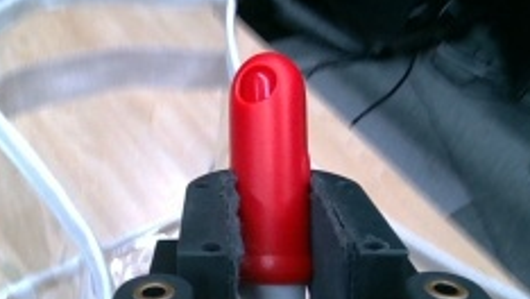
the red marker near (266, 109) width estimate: 1.6 centimetres
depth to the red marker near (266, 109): 10.5 centimetres
